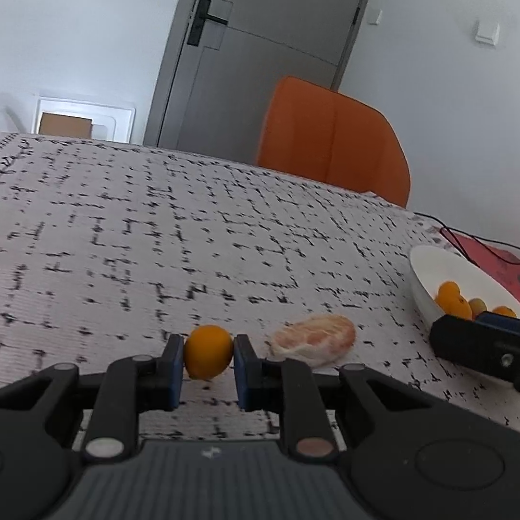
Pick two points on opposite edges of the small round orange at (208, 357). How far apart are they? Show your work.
Real span ≈ 2.1 cm
Edges: (208, 325), (208, 379)
Span in pixels = 379 − 325 = 54 px
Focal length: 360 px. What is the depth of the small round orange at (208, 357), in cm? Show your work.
Depth = focal length × real span ÷ span in pixels = 360 × 2.1 ÷ 54 = 14.0 cm
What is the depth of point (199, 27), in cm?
136.1
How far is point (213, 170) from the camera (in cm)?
45.1
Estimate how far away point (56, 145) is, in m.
0.399
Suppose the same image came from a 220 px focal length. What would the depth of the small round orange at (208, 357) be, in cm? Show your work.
Depth = focal length × real span ÷ span in pixels = 220 × 2.1 ÷ 54 = 8.6 cm
